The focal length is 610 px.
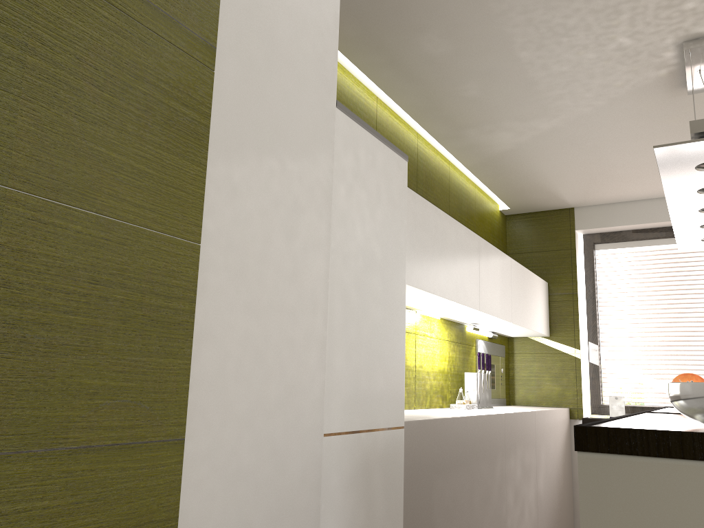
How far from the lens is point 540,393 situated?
15.7ft

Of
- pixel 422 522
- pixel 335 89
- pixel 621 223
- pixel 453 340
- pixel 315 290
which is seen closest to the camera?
pixel 315 290

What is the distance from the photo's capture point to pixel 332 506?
173 centimetres

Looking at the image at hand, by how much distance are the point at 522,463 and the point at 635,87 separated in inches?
82.0

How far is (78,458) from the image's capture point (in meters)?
1.05

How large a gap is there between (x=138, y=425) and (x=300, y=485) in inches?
22.9

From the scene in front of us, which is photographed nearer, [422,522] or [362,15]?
[422,522]

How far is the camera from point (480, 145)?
373 centimetres

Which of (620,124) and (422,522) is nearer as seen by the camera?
(422,522)

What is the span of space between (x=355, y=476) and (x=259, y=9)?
136cm

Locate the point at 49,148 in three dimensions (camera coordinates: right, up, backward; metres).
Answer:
(-0.52, 0.20, -1.04)

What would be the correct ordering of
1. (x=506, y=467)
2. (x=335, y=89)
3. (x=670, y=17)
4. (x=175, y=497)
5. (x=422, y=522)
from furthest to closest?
(x=506, y=467)
(x=670, y=17)
(x=422, y=522)
(x=335, y=89)
(x=175, y=497)

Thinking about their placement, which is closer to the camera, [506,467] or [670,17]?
[670,17]

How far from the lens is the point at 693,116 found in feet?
10.7

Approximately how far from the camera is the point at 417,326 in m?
3.46

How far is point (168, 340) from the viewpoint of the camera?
124 centimetres

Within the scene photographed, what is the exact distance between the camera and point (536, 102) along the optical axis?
3.15 m

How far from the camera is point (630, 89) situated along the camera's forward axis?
298 centimetres

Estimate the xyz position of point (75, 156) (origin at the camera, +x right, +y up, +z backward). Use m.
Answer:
(-0.49, 0.19, -1.09)

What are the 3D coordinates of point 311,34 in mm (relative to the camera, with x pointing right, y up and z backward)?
(-121, 683, -1810)

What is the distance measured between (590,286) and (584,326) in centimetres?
33

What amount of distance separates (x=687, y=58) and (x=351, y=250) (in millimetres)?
1808

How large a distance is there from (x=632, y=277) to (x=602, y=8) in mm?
2947
